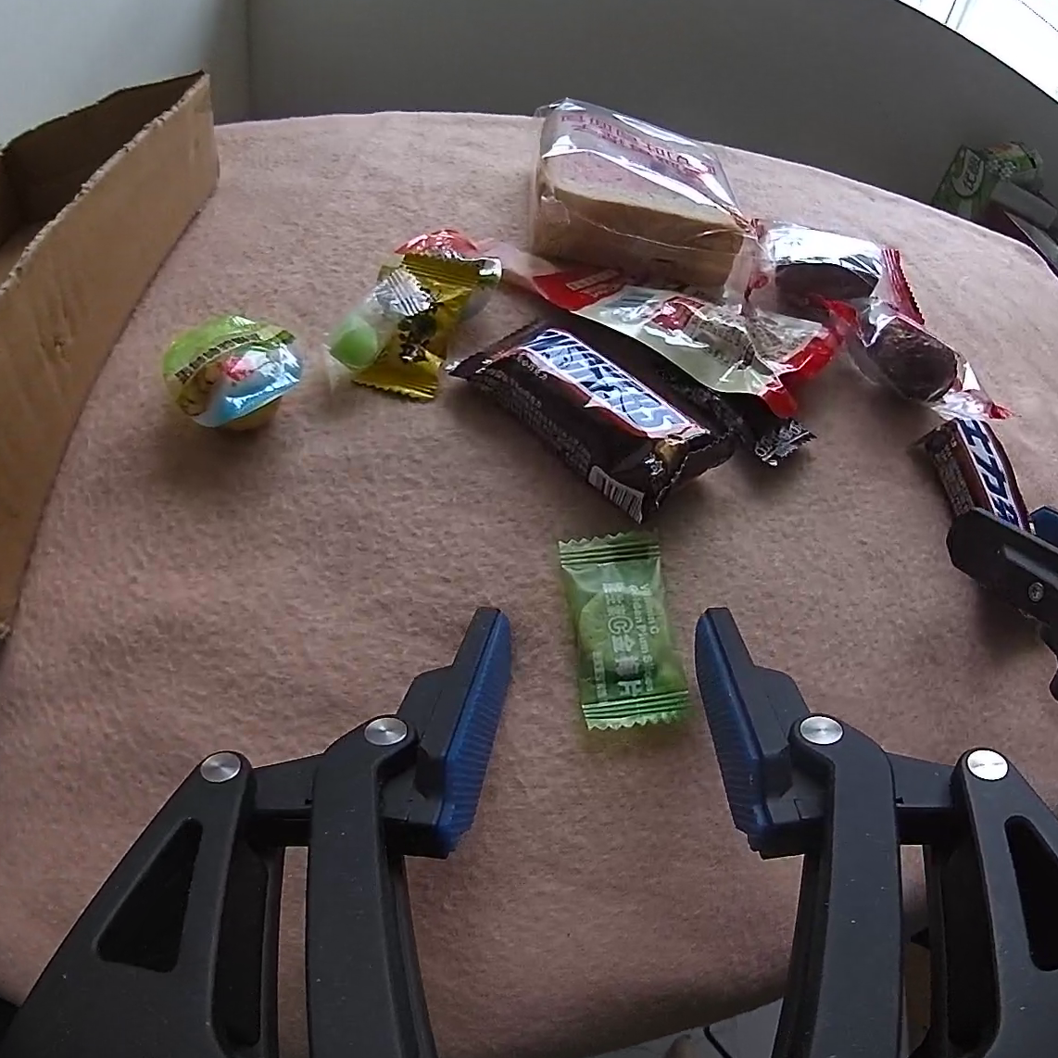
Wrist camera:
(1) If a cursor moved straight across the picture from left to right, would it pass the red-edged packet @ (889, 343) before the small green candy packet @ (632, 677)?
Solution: no
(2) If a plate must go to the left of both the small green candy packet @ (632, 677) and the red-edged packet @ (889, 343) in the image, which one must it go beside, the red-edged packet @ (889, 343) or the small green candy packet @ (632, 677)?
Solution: the small green candy packet
